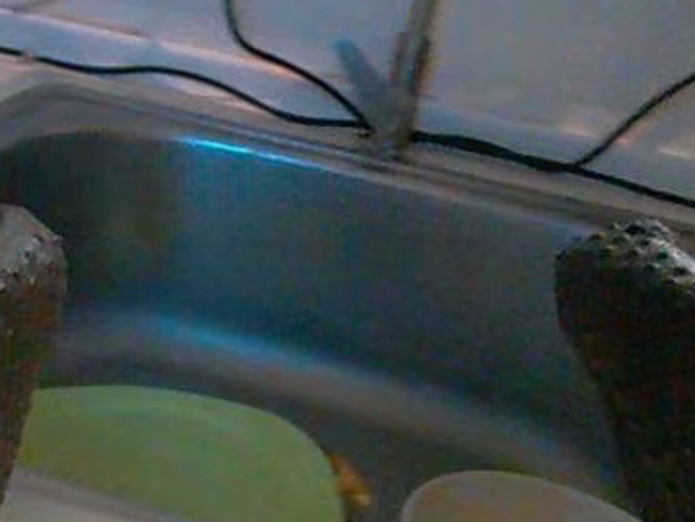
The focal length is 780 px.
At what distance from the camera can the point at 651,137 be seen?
0.61 meters

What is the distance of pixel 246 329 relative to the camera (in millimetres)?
579

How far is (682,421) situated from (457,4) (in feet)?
1.76

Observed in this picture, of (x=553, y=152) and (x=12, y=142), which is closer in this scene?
(x=12, y=142)

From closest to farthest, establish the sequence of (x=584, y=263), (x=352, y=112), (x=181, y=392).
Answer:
(x=584, y=263)
(x=181, y=392)
(x=352, y=112)

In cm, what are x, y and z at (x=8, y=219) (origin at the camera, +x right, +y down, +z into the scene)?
(-4.0, -0.5, 8.7)

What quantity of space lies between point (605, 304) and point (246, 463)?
1.346ft

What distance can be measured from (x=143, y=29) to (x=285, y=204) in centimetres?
19.3

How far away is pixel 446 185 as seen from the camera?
0.55 m

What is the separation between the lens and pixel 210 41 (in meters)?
0.59

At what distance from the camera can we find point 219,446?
48.5cm

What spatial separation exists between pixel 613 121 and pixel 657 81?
0.137 feet

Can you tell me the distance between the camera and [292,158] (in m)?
0.54

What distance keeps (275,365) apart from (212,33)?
26.2 centimetres

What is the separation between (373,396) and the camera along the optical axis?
0.58 meters

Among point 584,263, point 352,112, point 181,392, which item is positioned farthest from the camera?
point 352,112

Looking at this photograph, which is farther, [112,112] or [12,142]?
[112,112]

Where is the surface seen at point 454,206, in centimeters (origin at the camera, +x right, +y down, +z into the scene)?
(7.2, -3.9, 54.3)

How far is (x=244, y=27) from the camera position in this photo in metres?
0.58

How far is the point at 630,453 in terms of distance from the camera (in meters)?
0.09

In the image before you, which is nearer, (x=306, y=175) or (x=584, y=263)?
(x=584, y=263)

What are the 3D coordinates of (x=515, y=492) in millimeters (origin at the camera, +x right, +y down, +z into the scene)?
(99, 138, 494)

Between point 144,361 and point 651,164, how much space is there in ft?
1.35
